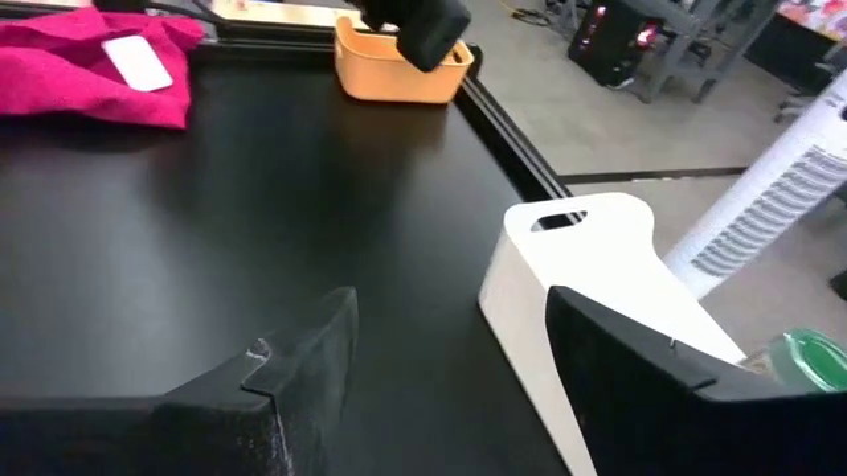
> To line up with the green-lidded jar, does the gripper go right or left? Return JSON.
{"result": "right"}
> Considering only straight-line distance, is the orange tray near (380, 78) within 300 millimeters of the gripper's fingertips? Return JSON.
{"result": false}
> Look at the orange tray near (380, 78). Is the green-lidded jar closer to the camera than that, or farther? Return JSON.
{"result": "closer"}
